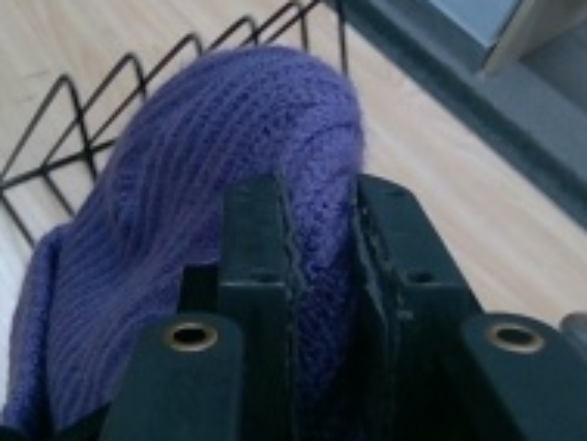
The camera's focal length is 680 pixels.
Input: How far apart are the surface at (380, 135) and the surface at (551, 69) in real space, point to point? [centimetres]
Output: 131.7 centimetres.
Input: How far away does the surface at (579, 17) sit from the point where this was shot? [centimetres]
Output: 180.2 centimetres.
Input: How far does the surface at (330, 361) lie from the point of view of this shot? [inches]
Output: 3.6 inches.
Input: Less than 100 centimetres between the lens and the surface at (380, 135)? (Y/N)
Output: Y.
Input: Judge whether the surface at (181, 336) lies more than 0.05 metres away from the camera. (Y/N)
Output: Y.
